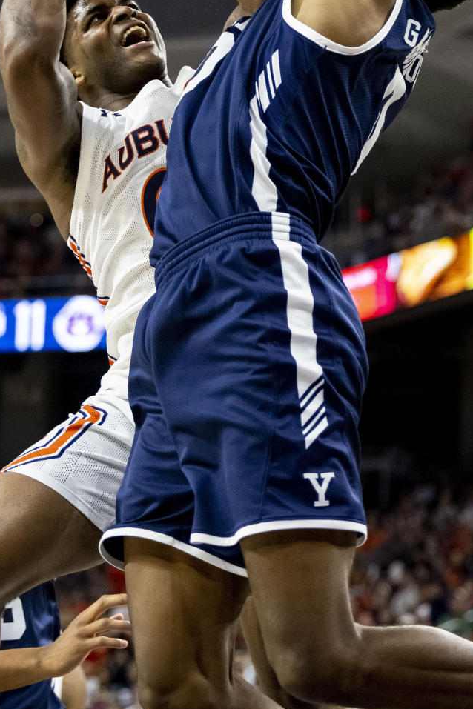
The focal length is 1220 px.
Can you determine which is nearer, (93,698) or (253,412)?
(253,412)

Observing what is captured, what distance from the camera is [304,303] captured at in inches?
100.0

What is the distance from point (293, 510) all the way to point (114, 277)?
1216mm

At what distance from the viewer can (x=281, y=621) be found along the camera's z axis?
239 centimetres

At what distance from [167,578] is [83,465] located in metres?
0.54

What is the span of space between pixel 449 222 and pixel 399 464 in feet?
18.3

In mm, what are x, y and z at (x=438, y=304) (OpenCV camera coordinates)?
(2704, -665, 16297)

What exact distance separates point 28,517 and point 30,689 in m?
0.99

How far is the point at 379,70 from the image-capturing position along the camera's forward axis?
2.70 metres

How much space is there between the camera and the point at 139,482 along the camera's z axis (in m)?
2.76

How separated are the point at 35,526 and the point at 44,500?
0.07 metres

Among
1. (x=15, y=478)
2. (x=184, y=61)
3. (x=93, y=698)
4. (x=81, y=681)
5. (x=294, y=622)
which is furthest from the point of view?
(x=184, y=61)

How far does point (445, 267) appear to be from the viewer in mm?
15372

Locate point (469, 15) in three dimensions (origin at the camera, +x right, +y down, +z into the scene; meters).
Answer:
(3.21, -4.67, 16.58)

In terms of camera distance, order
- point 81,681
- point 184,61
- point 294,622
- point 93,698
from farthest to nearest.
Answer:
1. point 184,61
2. point 93,698
3. point 81,681
4. point 294,622

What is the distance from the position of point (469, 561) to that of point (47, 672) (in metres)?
11.3

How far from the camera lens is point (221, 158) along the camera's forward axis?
268 cm

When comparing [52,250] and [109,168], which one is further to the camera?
[52,250]

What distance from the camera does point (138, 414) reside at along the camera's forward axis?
2.84 meters

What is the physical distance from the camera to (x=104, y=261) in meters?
3.41

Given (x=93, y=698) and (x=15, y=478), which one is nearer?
(x=15, y=478)

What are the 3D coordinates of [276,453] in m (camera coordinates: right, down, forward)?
(0.08, 0.20, 2.44)

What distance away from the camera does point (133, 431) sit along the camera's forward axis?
3.25 meters
